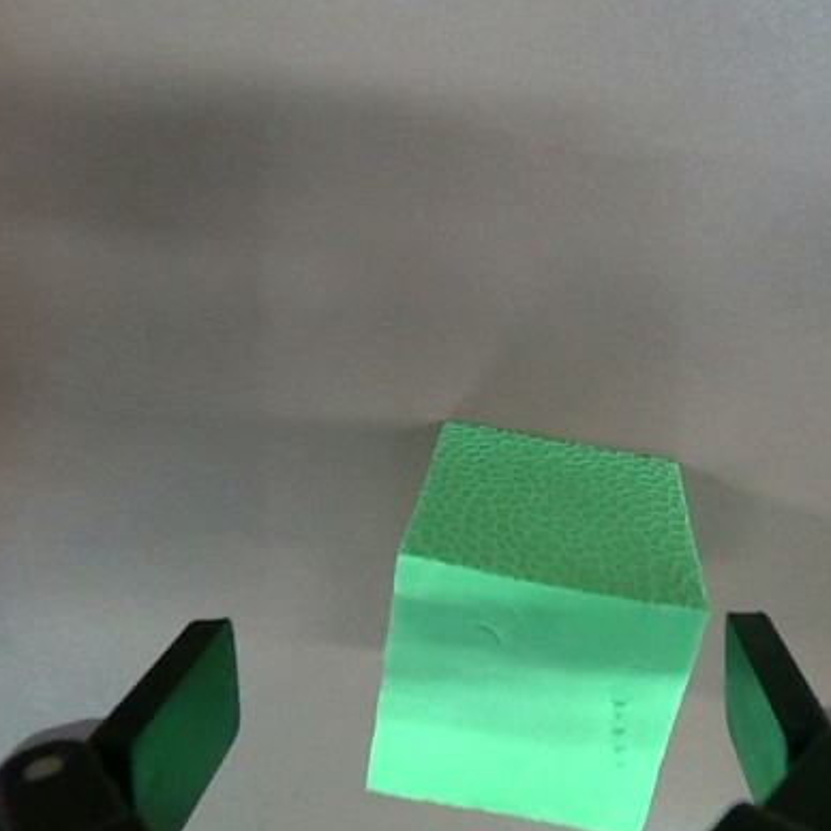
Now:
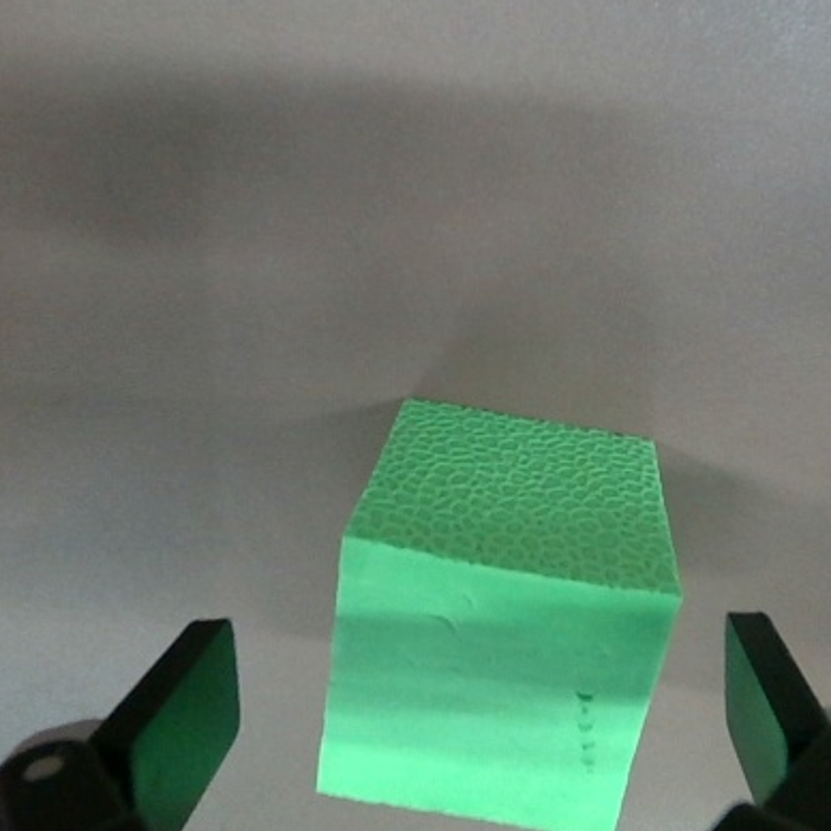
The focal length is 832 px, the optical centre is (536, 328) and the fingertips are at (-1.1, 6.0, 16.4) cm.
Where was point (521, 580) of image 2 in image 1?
[561, 594]
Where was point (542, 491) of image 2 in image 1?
[577, 511]
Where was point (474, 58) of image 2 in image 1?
[495, 76]
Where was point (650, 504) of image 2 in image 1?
[676, 523]
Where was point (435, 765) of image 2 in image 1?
[478, 765]
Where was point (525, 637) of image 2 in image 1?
[564, 647]
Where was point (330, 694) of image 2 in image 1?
[382, 699]
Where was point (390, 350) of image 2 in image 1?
[431, 374]
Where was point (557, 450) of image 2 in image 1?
[589, 472]
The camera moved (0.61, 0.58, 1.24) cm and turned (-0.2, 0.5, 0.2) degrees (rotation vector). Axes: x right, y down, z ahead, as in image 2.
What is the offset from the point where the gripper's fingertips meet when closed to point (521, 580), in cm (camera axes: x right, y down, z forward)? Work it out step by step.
In image 1: (561, 594)
Lens distortion: small
With the camera's turn undone = (561, 594) rotated by (0.2, -0.5, -0.2) degrees = (555, 591)
Shift in x = 555 − 521 = 34 px
Pixels from centre = 555 − 536 = 19 px
Depth = (focal length × move right − pixels from centre × move ahead) / shift = (832 × 0.61 − 19 × 1.24) / 34 = (507.52 − 23.56) / 34 = 483.96 / 34 = 14.2 cm
Right of the camera = (x − centre x) × depth / focal length = (521 − 536) × 14.2 / 832 = -0.3 cm
Down from the camera = (y − centre y) × depth / focal length = (580 − 328) × 14.2 / 832 = 4.3 cm
Offset = (right, down, depth) − fingertips = (-0.3, 4.3, 14.2) − (-1.1, 6.0, 16.4) = (0.8, -1.7, -2.2) cm
Between the fingers? no
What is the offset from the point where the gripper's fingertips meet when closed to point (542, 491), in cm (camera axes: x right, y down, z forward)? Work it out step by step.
In image 1: (577, 511)
Lens distortion: small
With the camera's turn undone = (577, 511) rotated by (0.2, -0.5, -0.2) degrees = (570, 508)
Shift in x = 570 − 542 = 28 px
Pixels from centre = 570 − 536 = 34 px
Depth = (focal length × move right − pixels from centre × move ahead) / shift = (832 × 0.61 − 34 × 1.24) / 28 = (507.52 − 42.16) / 28 = 465.36 / 28 = 16.6 cm
Right of the camera = (x − centre x) × depth / focal length = (542 − 536) × 16.6 / 832 = 0.1 cm
Down from the camera = (y − centre y) × depth / focal length = (491 − 328) × 16.6 / 832 = 3.3 cm
Offset = (right, down, depth) − fingertips = (0.1, 3.3, 16.6) − (-1.1, 6.0, 16.4) = (1.2, -2.7, 0.2) cm
Between the fingers? no
